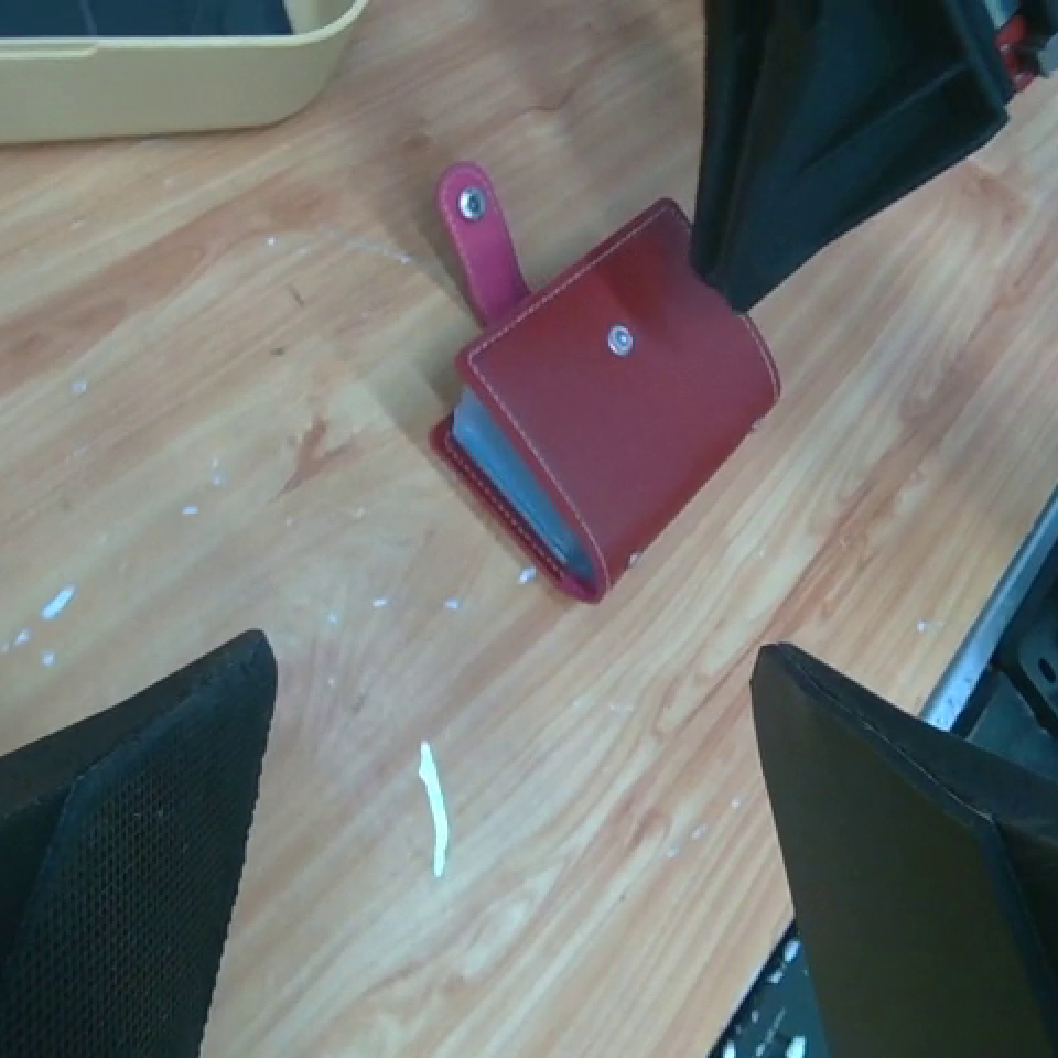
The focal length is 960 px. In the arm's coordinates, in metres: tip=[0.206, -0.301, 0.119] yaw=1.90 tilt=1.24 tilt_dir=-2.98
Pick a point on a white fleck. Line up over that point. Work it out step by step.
White fleck: at (428, 761)
Going straight down, the gripper lands at: (328, 731)
Error right in the picture ≈ 0.028 m
Error up in the picture ≈ -0.005 m
Picture right, in the arm's axes = (cos(yaw), sin(yaw)) = (cos(1.90), sin(1.90)) = (-0.323, 0.946)
Picture up, in the arm's axes = (-sin(yaw), cos(yaw)) = (-0.946, -0.323)
Move = error right × picture right + error up × picture up = 0.028 × (-0.323, 0.946) + (-0.005) × (-0.946, -0.323) = (-0.004, 0.028) m
New position = tip + move = (0.206, -0.301) + (-0.004, 0.028) = (0.202, -0.273) m
Distance to move = √((-0.004)² + 0.028²) = 0.028 m
Lined up already (within 0.02 m)? 0.028 ≥ 0.02, so no
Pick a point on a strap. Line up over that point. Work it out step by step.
Strap: at (466, 192)
Going straight down, the gripper lands at: (328, 731)
Error right in the picture ≈ 0.020 m
Error up in the picture ≈ 0.154 m
Picture right, in the arm's axes = (cos(yaw), sin(yaw)) = (cos(1.90), sin(1.90)) = (-0.323, 0.946)
Picture up, in the arm's axes = (-sin(yaw), cos(yaw)) = (-0.946, -0.323)
Move = error right × picture right + error up × picture up = 0.020 × (-0.323, 0.946) + 0.154 × (-0.946, -0.323) = (-0.152, -0.031) m
New position = tip + move = (0.206, -0.301) + (-0.152, -0.031) = (0.054, -0.332) m
Distance to move = √((-0.152)² + (-0.031)²) = 0.155 m
Lined up already (within 0.02 m)? 0.155 ≥ 0.02, so no
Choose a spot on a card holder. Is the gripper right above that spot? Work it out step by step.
Card holder: at (622, 384)
Going straight down, the gripper lands at: (328, 731)
Error right in the picture ≈ 0.068 m
Error up in the picture ≈ 0.101 m
Picture right, in the arm's axes = (cos(yaw), sin(yaw)) = (cos(1.90), sin(1.90)) = (-0.323, 0.946)
Picture up, in the arm's axes = (-sin(yaw), cos(yaw)) = (-0.946, -0.323)
Move = error right × picture right + error up × picture up = 0.068 × (-0.323, 0.946) + 0.101 × (-0.946, -0.323) = (-0.118, 0.032) m
New position = tip + move = (0.206, -0.301) + (-0.118, 0.032) = (0.088, -0.269) m
Distance to move = √((-0.118)² + 0.032²) = 0.122 m
Lined up (within 0.02 m)? 0.122 ≥ 0.02, so no
